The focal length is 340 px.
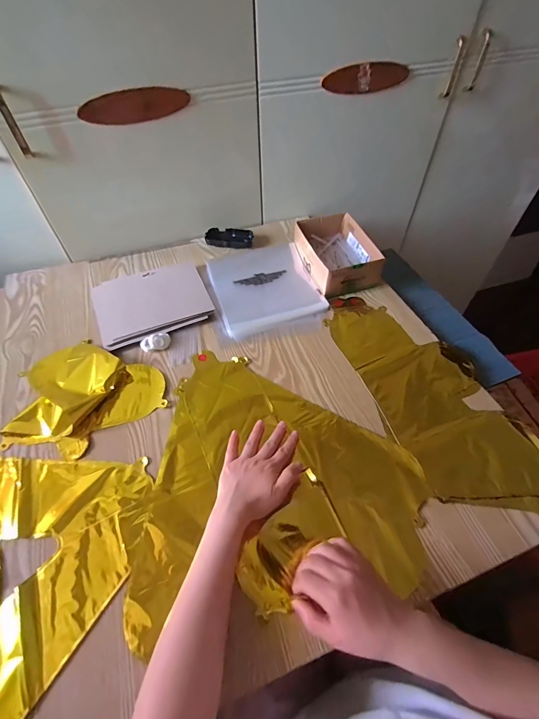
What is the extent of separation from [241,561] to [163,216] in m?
0.706

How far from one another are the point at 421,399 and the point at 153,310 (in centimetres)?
53.9

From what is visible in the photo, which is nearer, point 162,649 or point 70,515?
point 162,649

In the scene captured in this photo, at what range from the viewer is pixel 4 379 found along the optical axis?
583 millimetres

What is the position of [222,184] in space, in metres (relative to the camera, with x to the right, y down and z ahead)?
(-0.109, -0.403, 0.782)

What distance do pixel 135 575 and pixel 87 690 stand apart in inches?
3.98

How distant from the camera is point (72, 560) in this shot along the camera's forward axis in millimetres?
414

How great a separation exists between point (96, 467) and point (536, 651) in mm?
884

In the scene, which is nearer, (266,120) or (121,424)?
(121,424)

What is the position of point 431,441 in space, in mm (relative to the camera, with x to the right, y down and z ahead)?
(237, 121, 497)

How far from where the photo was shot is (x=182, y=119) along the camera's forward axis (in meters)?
0.657

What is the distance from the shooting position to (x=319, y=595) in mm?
330

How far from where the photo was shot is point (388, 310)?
672 mm

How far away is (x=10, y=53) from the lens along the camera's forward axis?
51.4 cm

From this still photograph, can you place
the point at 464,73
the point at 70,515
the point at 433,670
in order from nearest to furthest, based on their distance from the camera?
the point at 433,670
the point at 70,515
the point at 464,73

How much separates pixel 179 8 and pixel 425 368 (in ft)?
2.363

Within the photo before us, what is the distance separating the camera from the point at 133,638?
37.0cm

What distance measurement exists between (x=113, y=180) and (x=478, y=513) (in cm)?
84.8

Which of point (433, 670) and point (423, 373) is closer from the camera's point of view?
point (433, 670)

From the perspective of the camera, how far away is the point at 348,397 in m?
0.551

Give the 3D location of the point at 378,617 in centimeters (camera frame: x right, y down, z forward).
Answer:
(10.1, 23.9, 31.5)

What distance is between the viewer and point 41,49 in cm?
52.6

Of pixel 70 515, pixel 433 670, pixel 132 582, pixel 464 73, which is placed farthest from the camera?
pixel 464 73
